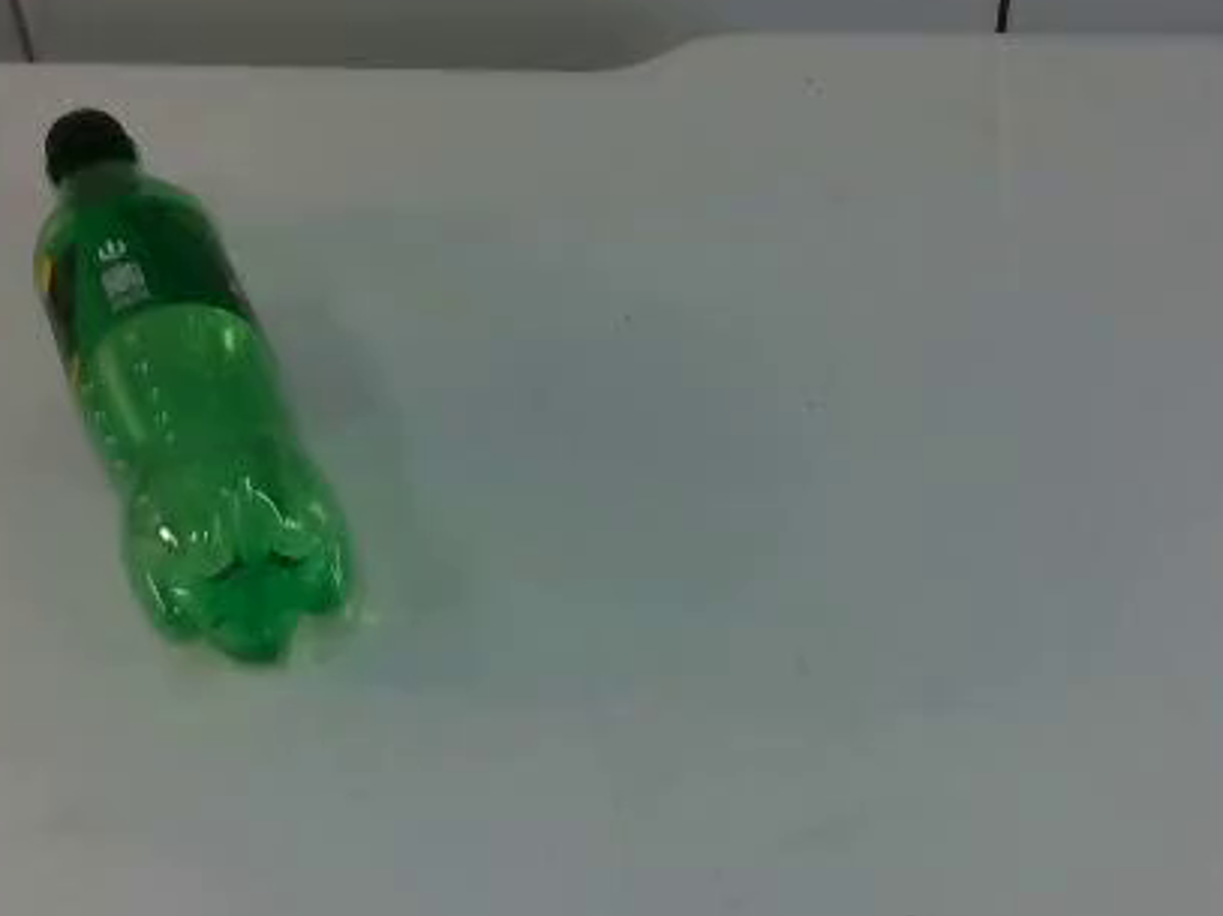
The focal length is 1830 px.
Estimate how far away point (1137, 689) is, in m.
0.512
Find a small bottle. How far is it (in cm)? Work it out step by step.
Location: (181, 406)
Edges: (85, 424), (268, 347)
Span in the image = √((268 − 85)² + (424 − 347)²) = 199 px
Real span ≈ 5.8 cm
Distance = focal length × real span / span in the image = 1830 × 5.8 / 199 = 53.3 cm
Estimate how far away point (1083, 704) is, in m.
0.509
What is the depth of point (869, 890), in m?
0.472
